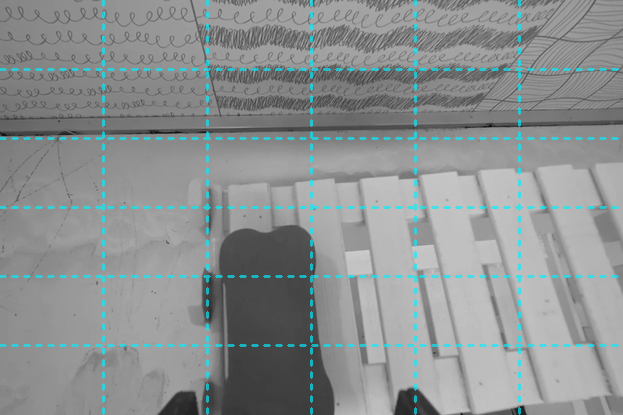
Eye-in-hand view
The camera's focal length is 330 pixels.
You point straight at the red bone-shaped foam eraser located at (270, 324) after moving 10mm left and 6mm up.
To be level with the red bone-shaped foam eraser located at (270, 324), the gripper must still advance 27mm.
